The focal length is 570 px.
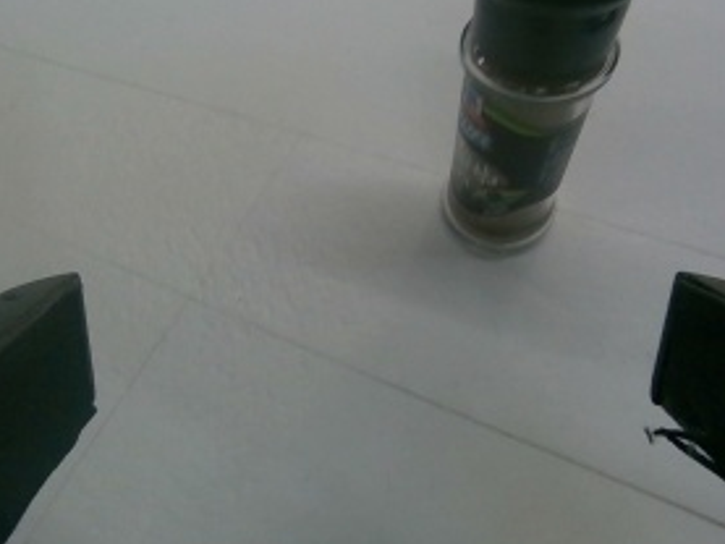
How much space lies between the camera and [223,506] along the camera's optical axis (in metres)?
0.174

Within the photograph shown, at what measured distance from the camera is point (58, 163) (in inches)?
9.91

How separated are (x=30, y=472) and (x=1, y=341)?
1.8 cm

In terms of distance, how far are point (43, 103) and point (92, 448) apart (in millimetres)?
186

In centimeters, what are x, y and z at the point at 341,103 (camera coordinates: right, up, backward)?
(-1.0, 7.9, -26.3)

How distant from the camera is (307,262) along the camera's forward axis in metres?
0.218

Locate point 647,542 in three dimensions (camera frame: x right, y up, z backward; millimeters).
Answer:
(79, -76, -167)

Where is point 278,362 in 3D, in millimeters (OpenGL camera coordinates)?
(-30, -31, -198)

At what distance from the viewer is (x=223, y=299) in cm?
21.2

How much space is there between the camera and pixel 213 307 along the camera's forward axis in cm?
21.0

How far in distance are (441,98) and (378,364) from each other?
13.3 cm

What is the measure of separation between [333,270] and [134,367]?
0.080 meters

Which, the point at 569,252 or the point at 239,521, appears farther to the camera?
the point at 569,252

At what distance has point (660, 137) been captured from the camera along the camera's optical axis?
0.800 feet

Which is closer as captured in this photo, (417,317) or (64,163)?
(417,317)

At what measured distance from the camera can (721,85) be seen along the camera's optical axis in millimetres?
258

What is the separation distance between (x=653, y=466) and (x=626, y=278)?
65mm

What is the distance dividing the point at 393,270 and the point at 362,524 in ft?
0.290

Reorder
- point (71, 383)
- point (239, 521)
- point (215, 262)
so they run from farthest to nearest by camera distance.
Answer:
point (215, 262) → point (239, 521) → point (71, 383)

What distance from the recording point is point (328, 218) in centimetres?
22.9

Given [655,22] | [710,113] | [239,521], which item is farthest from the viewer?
[655,22]

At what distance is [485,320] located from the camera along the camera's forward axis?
0.667 feet
